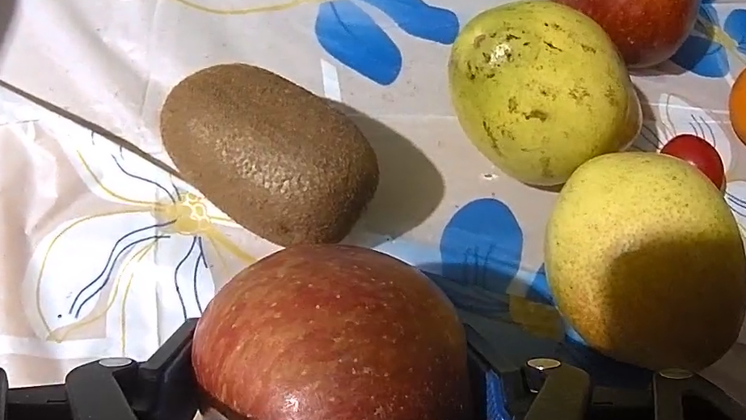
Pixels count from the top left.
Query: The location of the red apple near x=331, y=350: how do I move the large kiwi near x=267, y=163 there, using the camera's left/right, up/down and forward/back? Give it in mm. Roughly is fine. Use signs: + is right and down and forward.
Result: (16, 33, -62)
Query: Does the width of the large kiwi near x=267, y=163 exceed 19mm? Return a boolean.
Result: true
